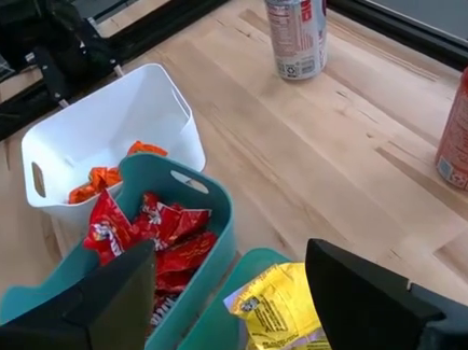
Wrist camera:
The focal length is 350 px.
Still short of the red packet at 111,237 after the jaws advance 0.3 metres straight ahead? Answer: no
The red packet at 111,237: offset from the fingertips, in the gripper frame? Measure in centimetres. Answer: left: 9.8, down: 10.1 and forward: 20.3
